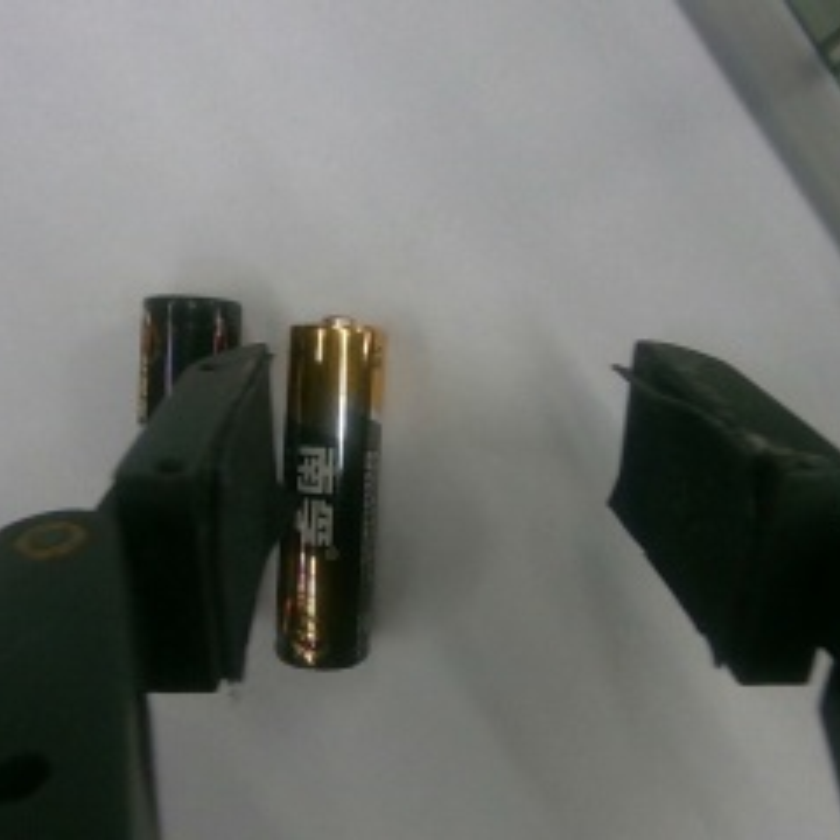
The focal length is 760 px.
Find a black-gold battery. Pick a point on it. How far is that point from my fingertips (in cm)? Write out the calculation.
Where the fingertips would meet: at (454, 464), depth: about 11.2 cm
Black-gold battery: at (337, 358), depth: about 10.6 cm
Forward = object depth - fingertip depth = 10.6 - 11.2 = -0.6 cm
Right of the fingertips: about -1.7 cm
Down from the fingertips: about -1.5 cm
Distance = sqrt(forward^2 + right^2 + down^2) = sqrt((-0.6)^2 + (-1.7)^2 + (-1.5)^2) = 2.3 cm
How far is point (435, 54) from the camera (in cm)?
11.5
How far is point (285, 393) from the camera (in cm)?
11.7
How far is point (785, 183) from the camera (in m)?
0.12
